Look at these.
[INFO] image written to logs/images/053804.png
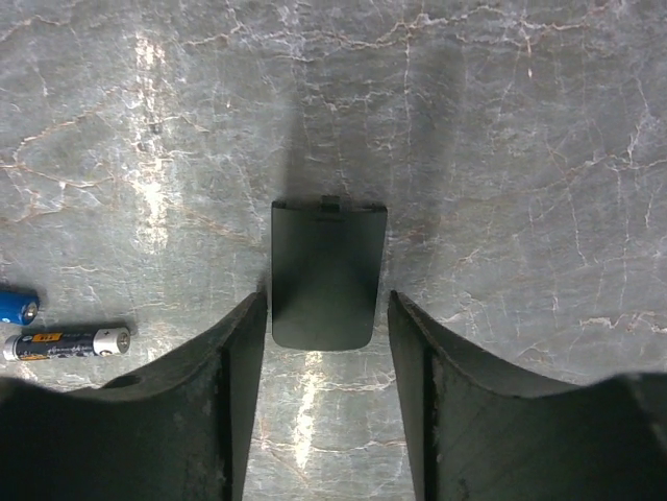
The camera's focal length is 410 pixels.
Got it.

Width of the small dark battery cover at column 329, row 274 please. 3.8 cm.
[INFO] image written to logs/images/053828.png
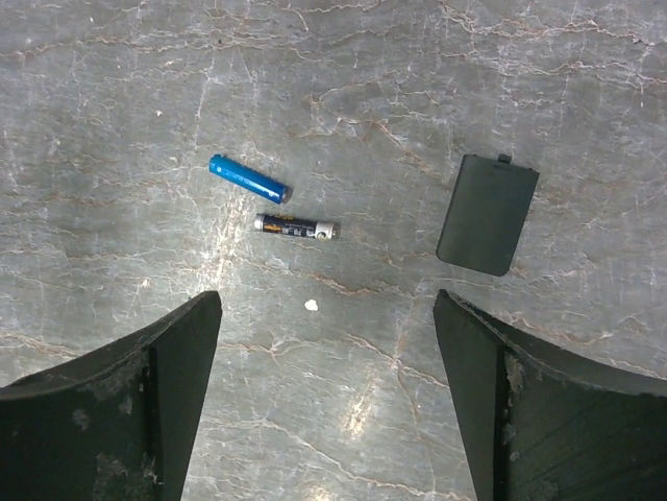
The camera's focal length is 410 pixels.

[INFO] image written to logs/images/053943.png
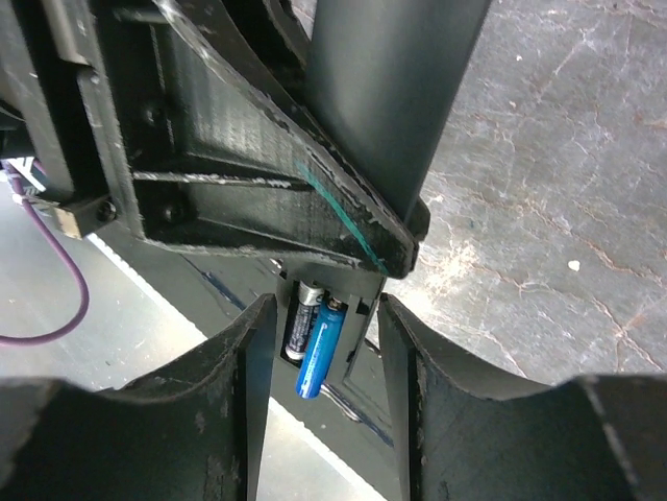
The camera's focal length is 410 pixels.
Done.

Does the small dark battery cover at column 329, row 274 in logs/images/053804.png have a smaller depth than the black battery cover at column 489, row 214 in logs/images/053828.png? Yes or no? Yes.
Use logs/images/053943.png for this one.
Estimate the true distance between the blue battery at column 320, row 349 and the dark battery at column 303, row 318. 1.3 cm.
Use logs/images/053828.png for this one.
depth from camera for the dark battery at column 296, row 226 21.3 cm.
